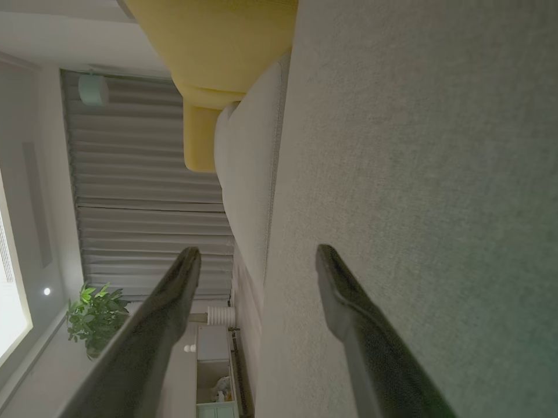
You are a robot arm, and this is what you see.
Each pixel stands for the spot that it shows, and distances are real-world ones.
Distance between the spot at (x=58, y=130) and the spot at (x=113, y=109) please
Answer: ~0.639 metres.
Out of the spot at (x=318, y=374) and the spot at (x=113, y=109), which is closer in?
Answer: The spot at (x=318, y=374).
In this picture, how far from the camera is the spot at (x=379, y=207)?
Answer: ~0.167 metres.
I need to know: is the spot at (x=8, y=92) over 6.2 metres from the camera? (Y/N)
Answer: N.
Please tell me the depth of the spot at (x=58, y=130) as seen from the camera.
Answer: ~3.054 metres.
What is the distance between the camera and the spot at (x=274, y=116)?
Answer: ~0.605 metres.
